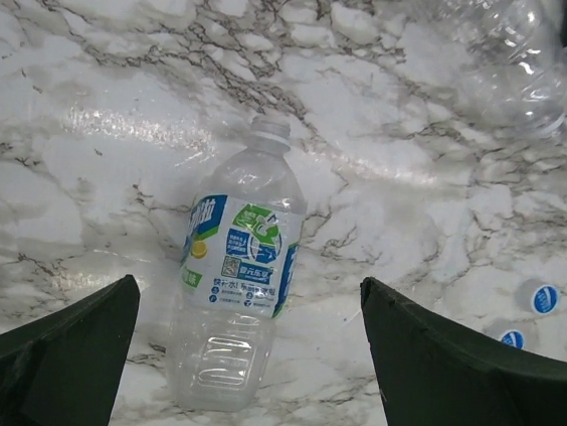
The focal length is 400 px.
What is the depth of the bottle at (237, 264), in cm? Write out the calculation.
Actual span ≈ 7.1 cm
Edges: (183, 252), (291, 277)
Span in pixels = √((291 − 183)² + (277 − 252)²) = 111 px
Depth = focal length × actual span / span in pixels = 400 × 7.1 / 111 = 25.6 cm
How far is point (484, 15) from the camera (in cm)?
30.7
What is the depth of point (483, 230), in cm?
33.9
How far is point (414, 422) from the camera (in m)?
0.097
